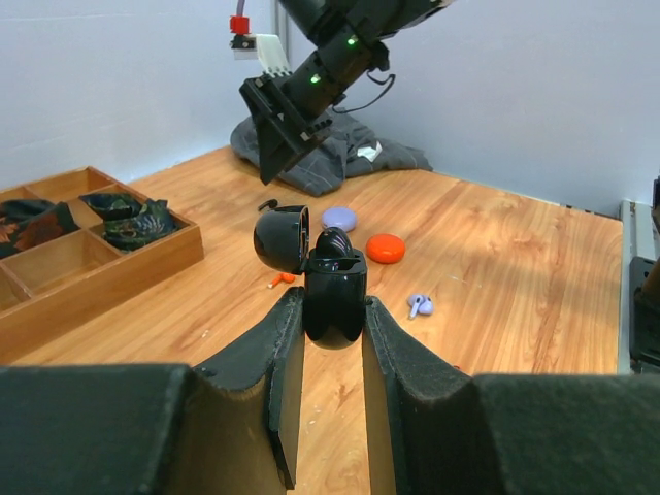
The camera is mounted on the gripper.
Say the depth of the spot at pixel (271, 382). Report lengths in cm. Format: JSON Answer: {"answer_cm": 7.4}
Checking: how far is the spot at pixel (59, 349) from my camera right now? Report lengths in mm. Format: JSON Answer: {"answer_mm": 369}
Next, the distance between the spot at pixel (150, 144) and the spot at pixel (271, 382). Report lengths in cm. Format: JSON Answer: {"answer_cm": 73.2}
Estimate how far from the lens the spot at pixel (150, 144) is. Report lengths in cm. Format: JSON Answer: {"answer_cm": 70.0}
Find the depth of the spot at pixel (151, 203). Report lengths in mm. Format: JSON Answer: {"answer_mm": 466}
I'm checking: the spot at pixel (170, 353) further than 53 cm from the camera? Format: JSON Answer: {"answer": false}
